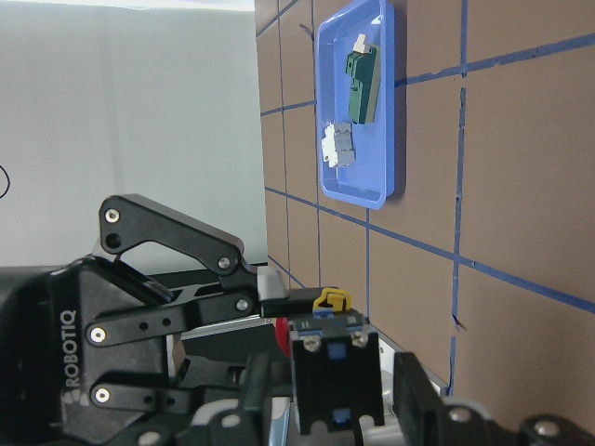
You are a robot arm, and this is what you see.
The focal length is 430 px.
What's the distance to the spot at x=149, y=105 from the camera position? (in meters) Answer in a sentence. The distance between the lens and the spot at x=149, y=105 is 1.69 metres.
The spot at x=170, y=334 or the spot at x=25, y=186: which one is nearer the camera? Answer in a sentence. Between the spot at x=25, y=186 and the spot at x=170, y=334, the nearer to the camera turns out to be the spot at x=170, y=334.
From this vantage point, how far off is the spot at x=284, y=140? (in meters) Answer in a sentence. The range from the camera to the spot at x=284, y=140 is 1.20 metres.
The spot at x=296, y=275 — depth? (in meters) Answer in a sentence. Looking through the camera, the spot at x=296, y=275 is about 1.23 metres away.
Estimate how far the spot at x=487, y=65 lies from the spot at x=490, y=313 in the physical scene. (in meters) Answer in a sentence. In the real scene, the spot at x=490, y=313 and the spot at x=487, y=65 are separated by 0.29 metres, point to point.
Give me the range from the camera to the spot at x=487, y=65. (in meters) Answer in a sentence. Relative to the camera, the spot at x=487, y=65 sits at a depth of 0.48 metres.
